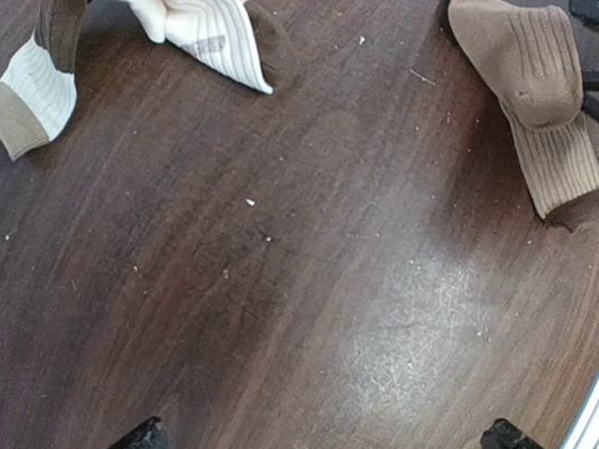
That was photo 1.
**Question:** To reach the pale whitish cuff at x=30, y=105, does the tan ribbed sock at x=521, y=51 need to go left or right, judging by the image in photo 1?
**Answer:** left

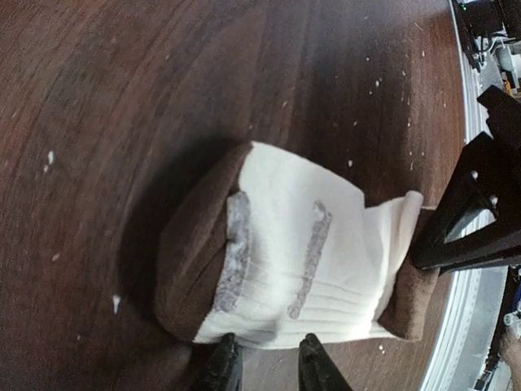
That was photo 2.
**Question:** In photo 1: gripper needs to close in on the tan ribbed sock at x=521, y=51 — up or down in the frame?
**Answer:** up

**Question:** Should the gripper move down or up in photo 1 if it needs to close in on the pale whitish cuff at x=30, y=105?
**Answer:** up

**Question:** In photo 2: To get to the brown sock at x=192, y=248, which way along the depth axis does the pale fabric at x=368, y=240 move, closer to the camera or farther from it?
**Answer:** closer

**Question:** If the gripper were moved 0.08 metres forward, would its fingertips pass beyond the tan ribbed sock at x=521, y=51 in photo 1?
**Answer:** no

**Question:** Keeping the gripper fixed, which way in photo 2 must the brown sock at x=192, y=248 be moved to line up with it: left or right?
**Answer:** right

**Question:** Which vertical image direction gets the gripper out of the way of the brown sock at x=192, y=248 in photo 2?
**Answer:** down

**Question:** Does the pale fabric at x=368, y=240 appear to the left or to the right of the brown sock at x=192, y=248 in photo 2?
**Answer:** right

